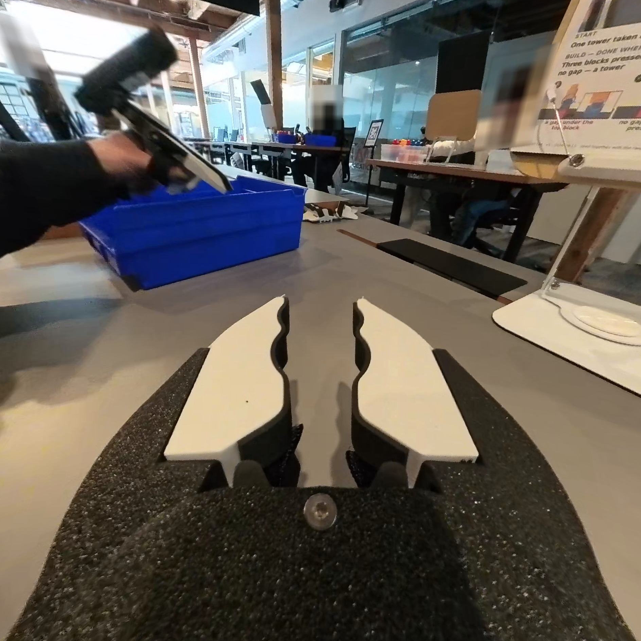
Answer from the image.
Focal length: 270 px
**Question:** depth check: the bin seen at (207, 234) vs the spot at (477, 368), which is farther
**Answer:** For the bin seen at (207, 234) versus the spot at (477, 368), the deeper object is the bin seen at (207, 234).

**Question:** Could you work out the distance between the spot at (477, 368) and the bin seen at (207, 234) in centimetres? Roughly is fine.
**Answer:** Going straight from the spot at (477, 368) to the bin seen at (207, 234) covers 36 cm.

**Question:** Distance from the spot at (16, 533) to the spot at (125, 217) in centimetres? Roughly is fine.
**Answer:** The 3D distance between the spot at (125, 217) and the spot at (16, 533) comes to 27 cm.

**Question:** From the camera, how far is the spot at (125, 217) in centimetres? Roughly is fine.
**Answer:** In this image, the depth of the spot at (125, 217) is roughly 29 cm.

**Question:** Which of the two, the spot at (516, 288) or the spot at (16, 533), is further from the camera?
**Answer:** Between the spot at (16, 533) and the spot at (516, 288), the one that lies farther from the camera is the spot at (516, 288).

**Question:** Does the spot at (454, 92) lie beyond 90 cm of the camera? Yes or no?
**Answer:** Yes.

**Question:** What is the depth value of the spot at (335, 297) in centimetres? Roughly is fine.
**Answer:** The z-distance from the camera to the spot at (335, 297) is 36 cm.

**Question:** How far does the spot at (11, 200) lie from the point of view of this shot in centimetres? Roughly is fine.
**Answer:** The camera is separated from the spot at (11, 200) by 25 cm.

